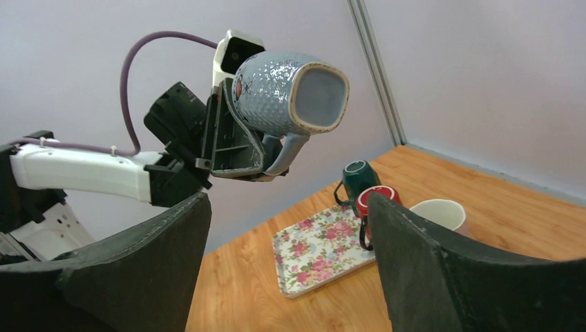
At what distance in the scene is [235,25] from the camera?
73.6cm

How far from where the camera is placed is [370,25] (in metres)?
0.801

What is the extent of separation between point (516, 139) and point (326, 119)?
21.28 inches

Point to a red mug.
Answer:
[363, 208]

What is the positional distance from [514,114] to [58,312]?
26.28 inches

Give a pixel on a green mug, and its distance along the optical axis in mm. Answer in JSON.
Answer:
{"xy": [355, 180], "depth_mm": 631}

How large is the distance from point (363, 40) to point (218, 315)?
2.542 ft

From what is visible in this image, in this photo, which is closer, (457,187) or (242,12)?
(457,187)

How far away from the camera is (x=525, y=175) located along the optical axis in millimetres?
569

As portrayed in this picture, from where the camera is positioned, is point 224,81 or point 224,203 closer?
point 224,81

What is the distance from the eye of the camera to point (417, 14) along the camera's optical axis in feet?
2.080

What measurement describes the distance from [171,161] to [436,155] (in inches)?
25.90

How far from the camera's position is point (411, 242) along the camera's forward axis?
9.6 cm

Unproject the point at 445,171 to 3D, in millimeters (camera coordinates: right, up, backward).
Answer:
(365, -18, -692)

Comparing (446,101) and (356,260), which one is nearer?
(356,260)

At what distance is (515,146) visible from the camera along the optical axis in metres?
0.563

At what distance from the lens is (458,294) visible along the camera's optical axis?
0.069 m

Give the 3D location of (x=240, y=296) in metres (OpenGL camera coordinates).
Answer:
(-0.104, -0.275, -0.617)

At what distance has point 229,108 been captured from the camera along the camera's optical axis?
11.86 inches
